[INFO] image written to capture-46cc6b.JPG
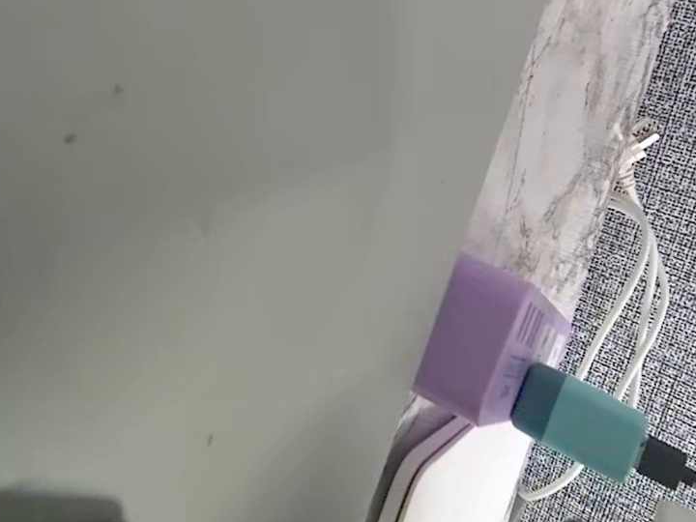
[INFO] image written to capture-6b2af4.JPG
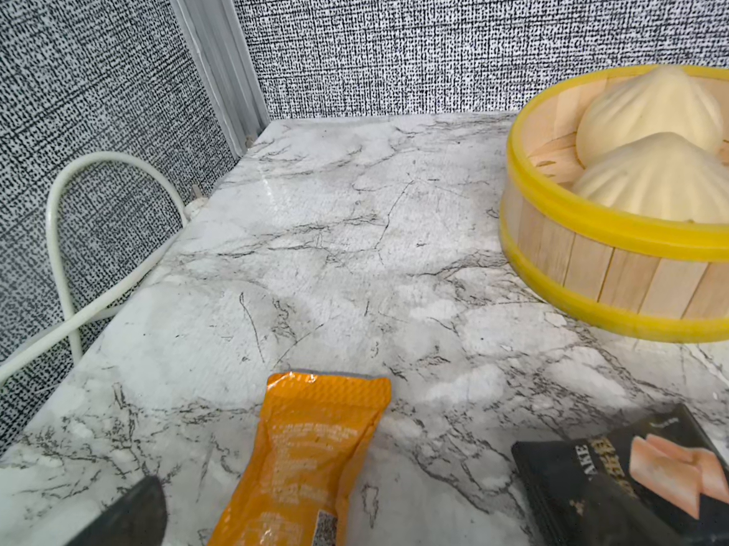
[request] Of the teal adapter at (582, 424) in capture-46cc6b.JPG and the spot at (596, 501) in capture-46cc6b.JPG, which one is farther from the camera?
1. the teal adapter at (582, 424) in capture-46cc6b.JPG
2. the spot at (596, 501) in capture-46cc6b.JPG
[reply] 2
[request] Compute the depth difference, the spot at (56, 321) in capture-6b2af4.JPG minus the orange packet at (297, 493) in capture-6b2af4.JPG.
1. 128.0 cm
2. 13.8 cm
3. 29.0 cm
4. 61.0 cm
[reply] 2
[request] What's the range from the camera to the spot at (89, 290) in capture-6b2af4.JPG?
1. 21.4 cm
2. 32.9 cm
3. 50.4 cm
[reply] 2
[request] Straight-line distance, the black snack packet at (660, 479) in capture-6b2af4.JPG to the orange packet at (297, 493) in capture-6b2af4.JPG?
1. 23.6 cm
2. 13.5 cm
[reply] 2
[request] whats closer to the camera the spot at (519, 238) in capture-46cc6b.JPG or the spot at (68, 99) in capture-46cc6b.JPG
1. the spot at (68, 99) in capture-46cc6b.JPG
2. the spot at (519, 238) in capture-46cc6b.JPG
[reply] 1
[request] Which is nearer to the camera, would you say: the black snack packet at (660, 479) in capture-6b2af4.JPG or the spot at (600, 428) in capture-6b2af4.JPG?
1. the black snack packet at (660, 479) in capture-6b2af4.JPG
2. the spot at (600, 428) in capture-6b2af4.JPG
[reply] 1
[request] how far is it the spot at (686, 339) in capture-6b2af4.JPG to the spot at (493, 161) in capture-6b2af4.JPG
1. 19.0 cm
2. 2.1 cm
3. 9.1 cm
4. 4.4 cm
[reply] 1
